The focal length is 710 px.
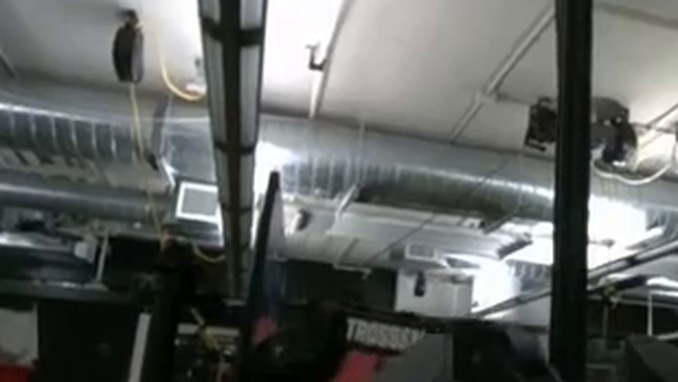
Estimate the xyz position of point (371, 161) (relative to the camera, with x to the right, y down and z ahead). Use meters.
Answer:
(0.215, -0.176, 4.399)

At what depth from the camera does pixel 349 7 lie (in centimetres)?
347.6

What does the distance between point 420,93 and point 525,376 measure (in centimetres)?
366.6

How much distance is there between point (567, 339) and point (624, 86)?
3.334 meters

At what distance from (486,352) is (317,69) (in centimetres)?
362.3

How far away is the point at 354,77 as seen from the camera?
4017mm

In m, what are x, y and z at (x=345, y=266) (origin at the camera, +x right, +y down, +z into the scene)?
(0.068, 0.588, 5.567)

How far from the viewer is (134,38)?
3.836 metres

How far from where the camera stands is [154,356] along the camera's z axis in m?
1.282

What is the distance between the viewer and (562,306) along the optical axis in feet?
2.500

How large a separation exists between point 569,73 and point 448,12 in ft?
8.578

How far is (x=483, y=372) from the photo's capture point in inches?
17.12

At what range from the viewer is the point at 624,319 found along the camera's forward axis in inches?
200.80

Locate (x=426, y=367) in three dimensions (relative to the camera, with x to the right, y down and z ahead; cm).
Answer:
(1.1, 2.3, 8.9)

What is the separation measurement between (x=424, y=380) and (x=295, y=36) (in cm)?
376.4

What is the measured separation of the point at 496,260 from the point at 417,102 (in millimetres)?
1716

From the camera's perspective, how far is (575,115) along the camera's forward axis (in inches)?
32.75

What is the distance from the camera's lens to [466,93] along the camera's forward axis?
3.963 m
